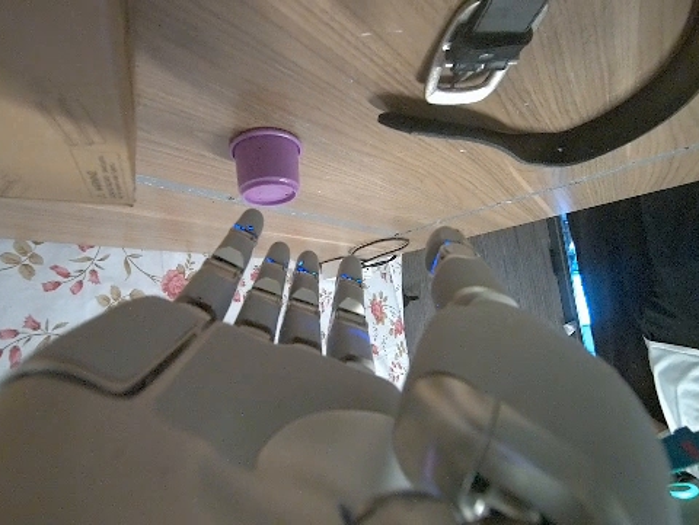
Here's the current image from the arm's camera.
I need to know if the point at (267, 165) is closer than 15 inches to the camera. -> Yep
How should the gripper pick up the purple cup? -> Close the fingers gently around its sides so it isn't squashed or knocked over.
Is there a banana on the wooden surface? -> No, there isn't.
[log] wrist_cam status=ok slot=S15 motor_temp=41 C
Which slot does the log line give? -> S15
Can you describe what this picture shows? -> A grey robotic hand reaches toward a wooden surface holding a small purple cup, a dark belt with a metal buckle and a brown cardboard box, with floral fabric nearby.
